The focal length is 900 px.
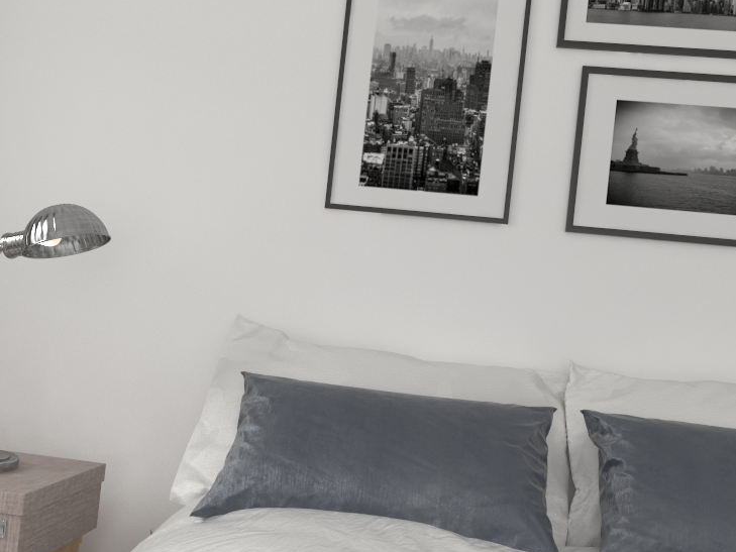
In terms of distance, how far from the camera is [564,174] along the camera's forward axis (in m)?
2.67

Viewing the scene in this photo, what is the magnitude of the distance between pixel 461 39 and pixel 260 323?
1037 mm

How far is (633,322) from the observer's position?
2625mm

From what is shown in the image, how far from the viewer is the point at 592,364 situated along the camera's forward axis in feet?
8.62

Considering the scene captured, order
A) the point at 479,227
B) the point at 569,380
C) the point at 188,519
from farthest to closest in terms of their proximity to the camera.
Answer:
the point at 479,227, the point at 569,380, the point at 188,519

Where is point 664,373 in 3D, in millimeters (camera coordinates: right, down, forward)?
(852, 283, 2610)

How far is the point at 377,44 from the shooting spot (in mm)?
2731

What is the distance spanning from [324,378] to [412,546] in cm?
64

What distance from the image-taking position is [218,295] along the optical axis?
2.73m

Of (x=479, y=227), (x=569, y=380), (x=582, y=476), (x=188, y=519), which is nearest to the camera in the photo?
(x=188, y=519)

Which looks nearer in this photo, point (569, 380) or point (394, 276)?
point (569, 380)

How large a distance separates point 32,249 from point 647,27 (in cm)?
184

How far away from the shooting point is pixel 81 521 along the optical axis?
2368mm

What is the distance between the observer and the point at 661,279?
2629 mm

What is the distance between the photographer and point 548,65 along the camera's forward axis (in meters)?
2.70

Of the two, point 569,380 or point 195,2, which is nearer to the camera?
point 569,380

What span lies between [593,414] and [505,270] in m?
0.57

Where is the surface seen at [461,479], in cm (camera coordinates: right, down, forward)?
(21, 45, 198)

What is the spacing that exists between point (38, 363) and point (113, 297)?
0.32 m

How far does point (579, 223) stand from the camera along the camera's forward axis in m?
2.65

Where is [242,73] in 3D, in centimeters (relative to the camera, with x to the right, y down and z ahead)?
(-39, -62, 277)

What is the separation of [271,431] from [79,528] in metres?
0.69

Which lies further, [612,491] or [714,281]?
[714,281]
